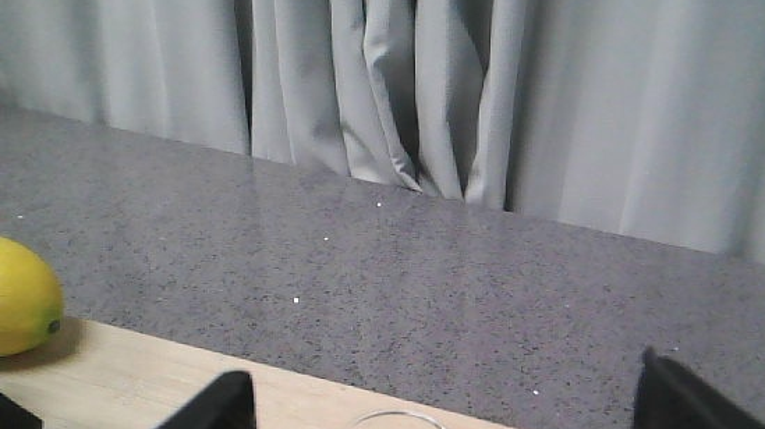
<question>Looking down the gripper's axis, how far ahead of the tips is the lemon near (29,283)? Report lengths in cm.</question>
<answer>To be level with the lemon near (29,283), the gripper must still advance 23.9 centimetres.</answer>
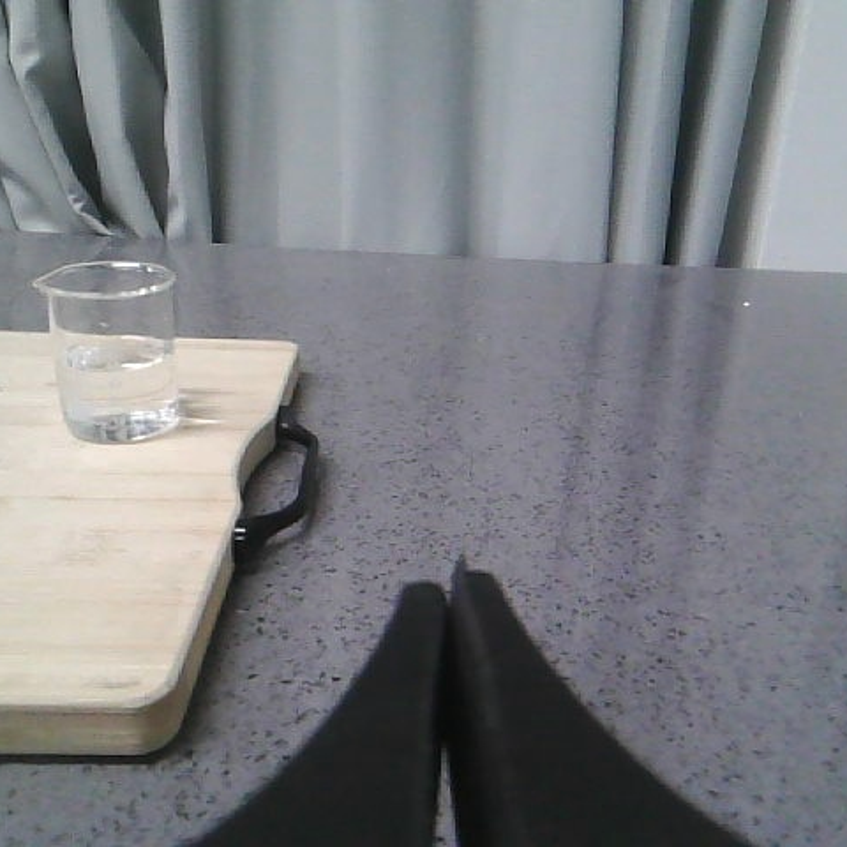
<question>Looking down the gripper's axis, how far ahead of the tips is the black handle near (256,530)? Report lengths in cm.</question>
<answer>To be level with the black handle near (256,530), the gripper must still advance 16.1 centimetres.</answer>
